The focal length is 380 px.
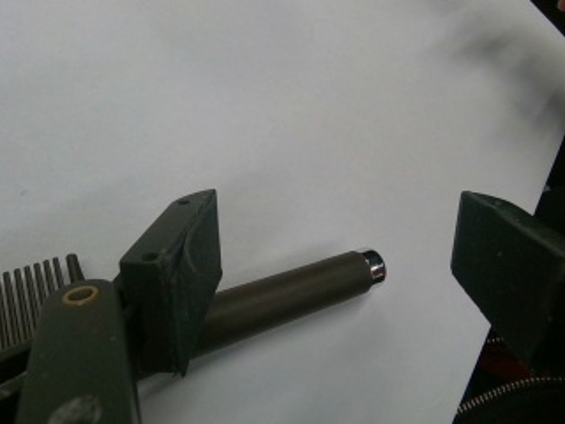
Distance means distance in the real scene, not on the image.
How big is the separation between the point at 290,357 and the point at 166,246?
94mm

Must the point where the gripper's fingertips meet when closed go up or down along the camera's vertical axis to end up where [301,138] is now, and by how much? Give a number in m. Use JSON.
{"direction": "up", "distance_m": 0.045}

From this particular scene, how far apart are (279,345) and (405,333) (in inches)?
2.54

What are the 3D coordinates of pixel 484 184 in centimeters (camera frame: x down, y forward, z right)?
(-1.9, 25.5, 13.8)

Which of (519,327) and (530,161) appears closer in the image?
(519,327)

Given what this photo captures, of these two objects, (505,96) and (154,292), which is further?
(505,96)

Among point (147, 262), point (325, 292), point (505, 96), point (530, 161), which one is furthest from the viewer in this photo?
point (505, 96)

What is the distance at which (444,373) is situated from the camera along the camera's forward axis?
0.176 metres

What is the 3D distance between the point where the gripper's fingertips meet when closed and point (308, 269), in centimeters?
4.1

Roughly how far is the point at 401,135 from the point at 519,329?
0.593 ft

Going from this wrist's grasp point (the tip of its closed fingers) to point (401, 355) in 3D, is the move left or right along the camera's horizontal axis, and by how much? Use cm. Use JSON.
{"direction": "right", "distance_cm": 3.9}

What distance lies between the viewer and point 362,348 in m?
0.164

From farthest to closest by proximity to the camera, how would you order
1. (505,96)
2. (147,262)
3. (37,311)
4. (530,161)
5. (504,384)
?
(505,96) → (530,161) → (504,384) → (37,311) → (147,262)

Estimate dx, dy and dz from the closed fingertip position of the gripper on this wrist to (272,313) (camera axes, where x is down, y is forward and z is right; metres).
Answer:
(0.029, 0.023, -0.018)

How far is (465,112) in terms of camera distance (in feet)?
0.937

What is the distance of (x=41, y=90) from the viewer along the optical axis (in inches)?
6.06

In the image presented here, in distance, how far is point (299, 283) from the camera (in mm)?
143

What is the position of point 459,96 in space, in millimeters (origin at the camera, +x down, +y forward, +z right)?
(-90, 292, 139)

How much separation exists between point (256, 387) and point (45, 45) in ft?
0.537

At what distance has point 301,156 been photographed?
0.197m

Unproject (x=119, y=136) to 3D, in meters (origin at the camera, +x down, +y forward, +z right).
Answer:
(-0.031, 0.159, -0.067)

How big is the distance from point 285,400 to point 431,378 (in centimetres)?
7.4

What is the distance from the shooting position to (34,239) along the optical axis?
0.131m

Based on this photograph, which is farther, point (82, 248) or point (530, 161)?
point (530, 161)

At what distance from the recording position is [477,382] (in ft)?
0.628

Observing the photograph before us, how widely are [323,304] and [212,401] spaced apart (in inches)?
2.05

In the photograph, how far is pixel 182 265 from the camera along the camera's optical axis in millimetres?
77
